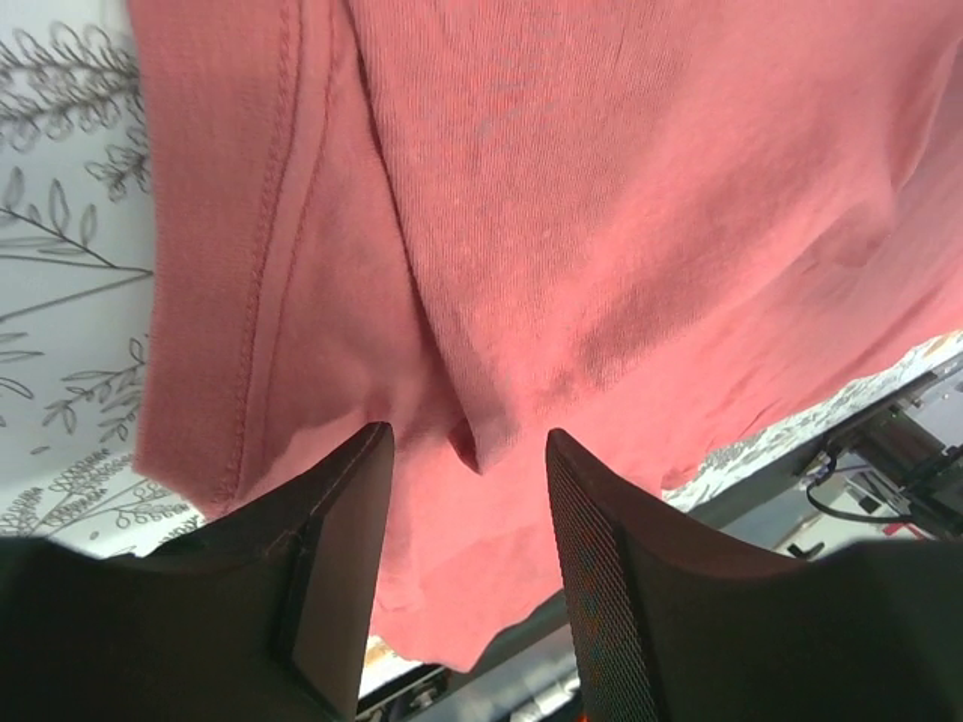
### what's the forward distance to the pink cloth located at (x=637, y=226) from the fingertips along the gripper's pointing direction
The pink cloth located at (x=637, y=226): 4.7 cm.

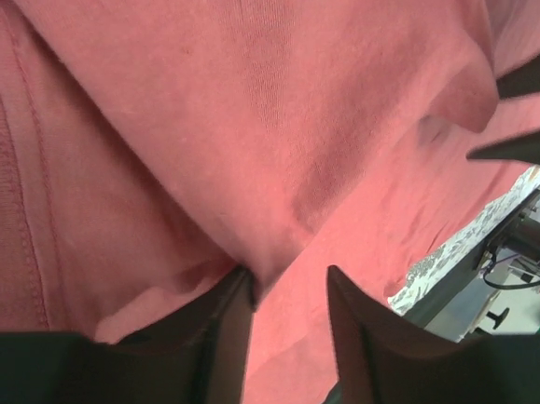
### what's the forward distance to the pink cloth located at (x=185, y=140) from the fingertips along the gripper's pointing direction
The pink cloth located at (x=185, y=140): 0.9 cm.

